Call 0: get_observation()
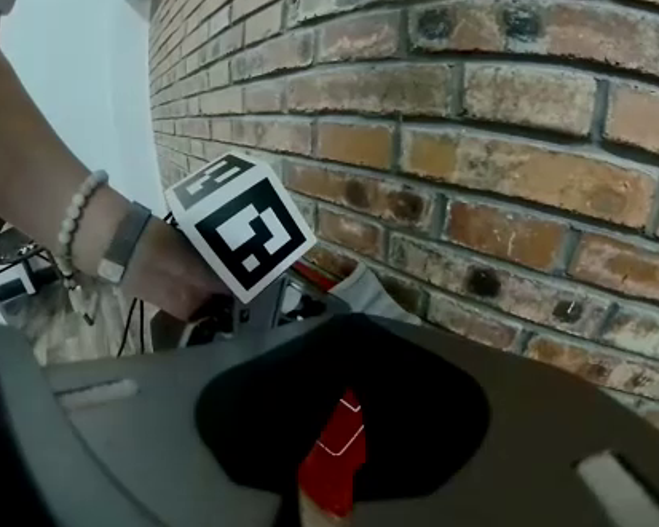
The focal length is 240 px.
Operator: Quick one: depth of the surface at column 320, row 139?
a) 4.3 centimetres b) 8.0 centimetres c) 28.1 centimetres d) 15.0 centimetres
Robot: c
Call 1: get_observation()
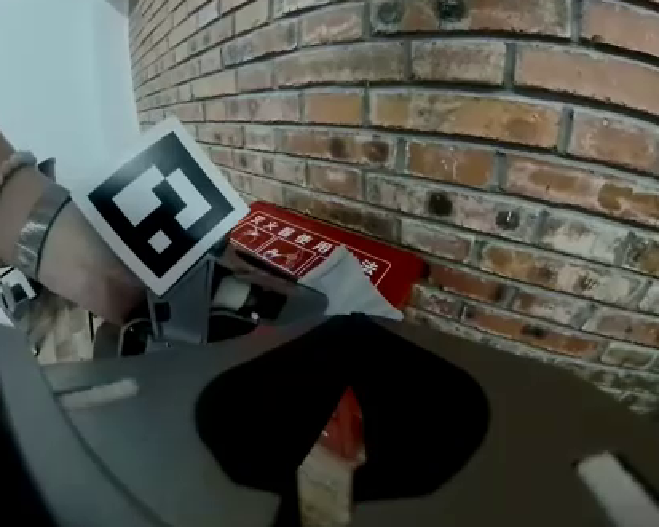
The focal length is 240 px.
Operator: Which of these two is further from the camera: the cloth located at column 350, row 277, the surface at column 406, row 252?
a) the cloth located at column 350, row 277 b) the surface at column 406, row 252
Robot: b
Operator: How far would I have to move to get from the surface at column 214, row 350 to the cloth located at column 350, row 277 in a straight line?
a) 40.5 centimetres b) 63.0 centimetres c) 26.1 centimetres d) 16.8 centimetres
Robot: d
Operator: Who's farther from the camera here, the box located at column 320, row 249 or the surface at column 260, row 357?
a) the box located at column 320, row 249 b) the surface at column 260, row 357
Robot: a
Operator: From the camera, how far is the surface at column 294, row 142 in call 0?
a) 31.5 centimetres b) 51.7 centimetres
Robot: a
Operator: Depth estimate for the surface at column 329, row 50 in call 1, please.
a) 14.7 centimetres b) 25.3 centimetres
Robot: b
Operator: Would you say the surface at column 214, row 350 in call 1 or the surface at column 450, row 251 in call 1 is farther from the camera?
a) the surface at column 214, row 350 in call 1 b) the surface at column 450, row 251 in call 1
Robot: b
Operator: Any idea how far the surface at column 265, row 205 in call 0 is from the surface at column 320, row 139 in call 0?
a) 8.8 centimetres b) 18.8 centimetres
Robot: b
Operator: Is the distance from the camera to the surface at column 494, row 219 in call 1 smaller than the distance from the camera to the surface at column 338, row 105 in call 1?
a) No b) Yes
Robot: b
